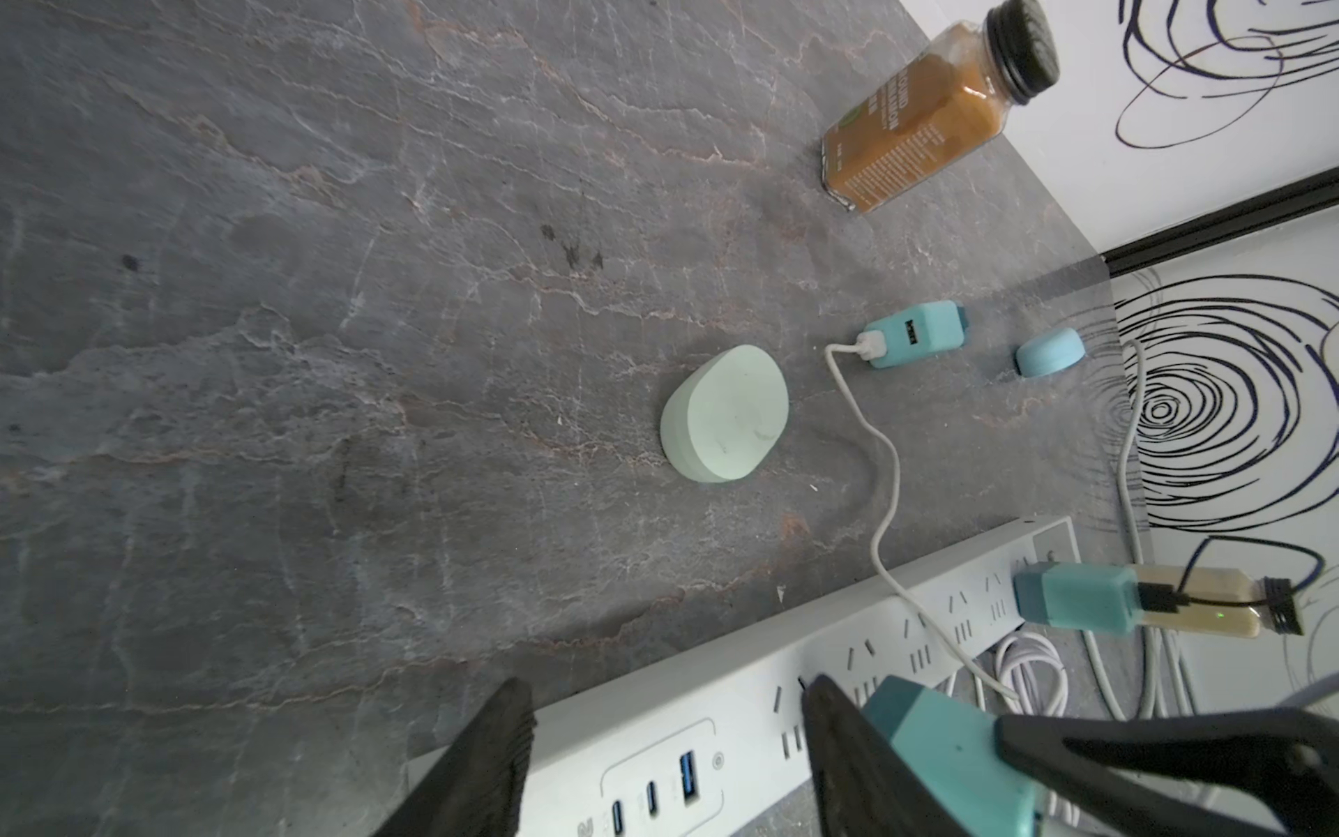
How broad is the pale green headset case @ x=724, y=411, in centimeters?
4.3 centimeters.
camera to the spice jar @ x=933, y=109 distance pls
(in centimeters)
23.0 centimeters.
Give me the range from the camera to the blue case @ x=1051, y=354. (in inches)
15.2 inches.
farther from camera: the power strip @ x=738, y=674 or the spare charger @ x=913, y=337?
The spare charger.
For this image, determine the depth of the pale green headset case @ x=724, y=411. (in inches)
6.9 inches.
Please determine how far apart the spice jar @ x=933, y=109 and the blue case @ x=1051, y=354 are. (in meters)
0.259 meters.
